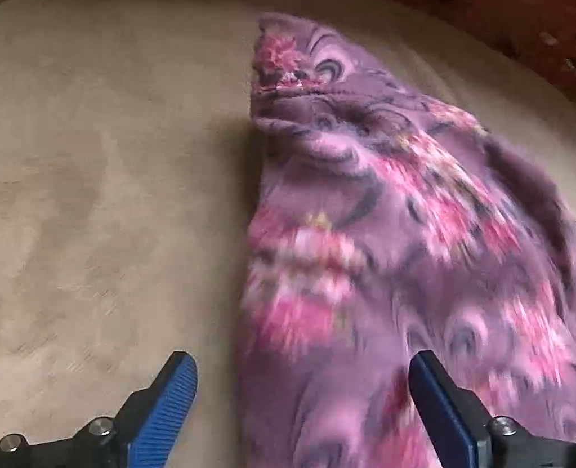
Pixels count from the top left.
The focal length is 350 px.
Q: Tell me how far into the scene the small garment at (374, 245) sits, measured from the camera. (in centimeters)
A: I'd say 12.0 cm.
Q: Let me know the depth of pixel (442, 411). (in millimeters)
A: 78 mm.
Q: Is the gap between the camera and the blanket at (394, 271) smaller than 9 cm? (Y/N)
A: N
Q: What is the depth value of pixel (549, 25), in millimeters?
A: It's roughly 244 mm from the lens.
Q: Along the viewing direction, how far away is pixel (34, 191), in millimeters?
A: Somewhere near 145 mm.
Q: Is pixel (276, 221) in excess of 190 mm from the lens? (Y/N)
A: N
